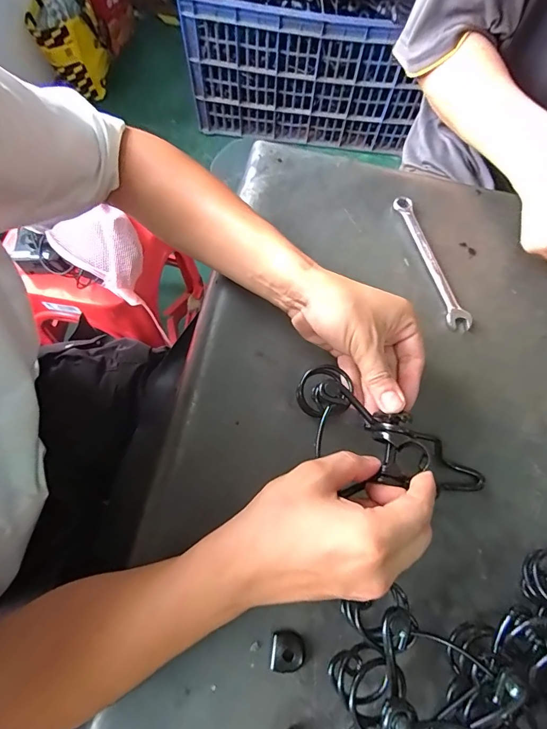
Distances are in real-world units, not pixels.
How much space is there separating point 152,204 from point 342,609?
39.8cm

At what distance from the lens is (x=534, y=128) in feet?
1.31

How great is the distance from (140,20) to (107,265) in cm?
150.7

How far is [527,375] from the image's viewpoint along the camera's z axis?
15.56 inches

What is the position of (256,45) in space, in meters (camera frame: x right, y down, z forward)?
(-0.049, -0.915, 1.120)

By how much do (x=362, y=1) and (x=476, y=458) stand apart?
4.215 ft

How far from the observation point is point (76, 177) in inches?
13.30

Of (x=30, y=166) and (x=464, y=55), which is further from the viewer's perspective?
(x=464, y=55)

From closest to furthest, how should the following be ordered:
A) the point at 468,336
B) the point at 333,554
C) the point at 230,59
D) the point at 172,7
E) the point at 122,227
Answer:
the point at 333,554
the point at 468,336
the point at 122,227
the point at 230,59
the point at 172,7

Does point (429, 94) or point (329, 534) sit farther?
point (429, 94)

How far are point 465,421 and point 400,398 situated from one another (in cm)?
11.2

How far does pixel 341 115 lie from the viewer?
1281 millimetres

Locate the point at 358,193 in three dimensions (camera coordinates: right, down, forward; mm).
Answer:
(97, -197, 449)

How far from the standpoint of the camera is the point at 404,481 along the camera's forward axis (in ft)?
0.93

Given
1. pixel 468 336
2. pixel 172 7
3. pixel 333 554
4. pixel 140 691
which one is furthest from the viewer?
pixel 172 7

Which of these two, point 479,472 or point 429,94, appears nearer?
point 479,472

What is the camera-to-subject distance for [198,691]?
29.1cm

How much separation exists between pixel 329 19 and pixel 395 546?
4.254 feet

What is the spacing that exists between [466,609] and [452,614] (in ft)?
0.04

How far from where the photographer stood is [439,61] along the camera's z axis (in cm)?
45.1

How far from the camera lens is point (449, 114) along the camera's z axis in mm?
475

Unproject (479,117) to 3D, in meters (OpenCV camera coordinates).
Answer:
(0.234, -0.280, 0.442)

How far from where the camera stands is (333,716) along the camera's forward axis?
0.964ft
